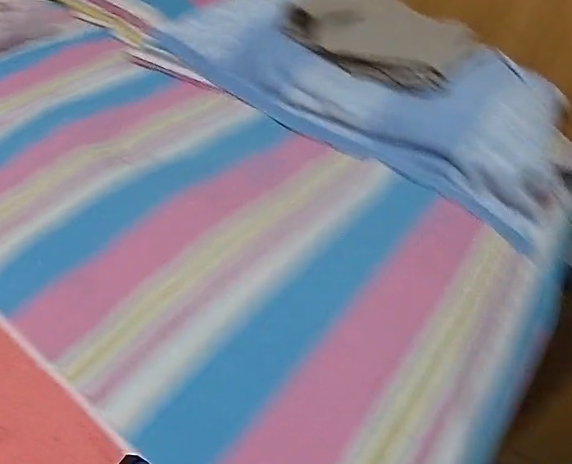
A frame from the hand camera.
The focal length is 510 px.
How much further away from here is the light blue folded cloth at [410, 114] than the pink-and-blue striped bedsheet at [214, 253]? Approximately 18.1 cm.
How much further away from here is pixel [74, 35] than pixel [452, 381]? Approximately 46.7 cm.
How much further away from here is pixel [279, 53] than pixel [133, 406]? Approximately 41.7 cm.
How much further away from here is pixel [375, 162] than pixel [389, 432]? Approximately 30.7 cm.
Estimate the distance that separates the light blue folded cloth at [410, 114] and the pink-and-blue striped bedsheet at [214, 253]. Best guess: 35.7 cm.
